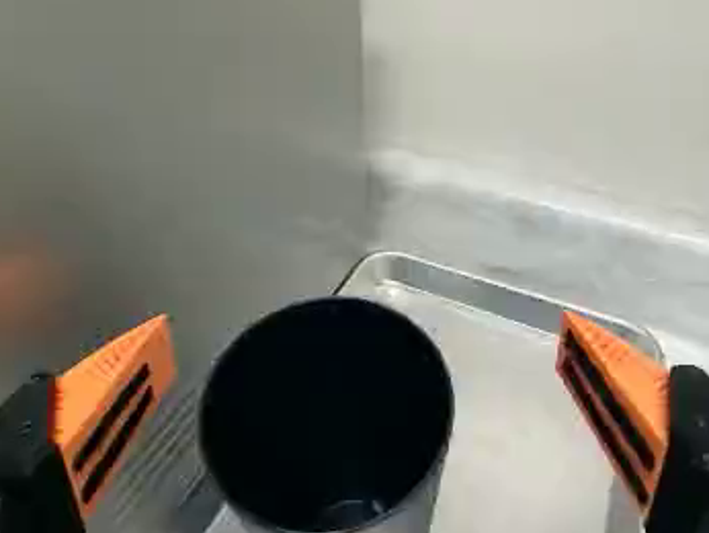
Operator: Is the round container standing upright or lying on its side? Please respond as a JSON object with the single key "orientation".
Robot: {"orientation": "upright"}
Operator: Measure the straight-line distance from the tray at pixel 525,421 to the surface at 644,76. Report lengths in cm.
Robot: Approx. 24.5 cm.
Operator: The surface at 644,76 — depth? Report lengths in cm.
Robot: Approx. 31.0 cm.
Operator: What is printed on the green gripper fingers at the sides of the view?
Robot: The fingers are orange, with dark stripes.
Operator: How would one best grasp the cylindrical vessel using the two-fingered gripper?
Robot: Close the fingers evenly around its outer sides.
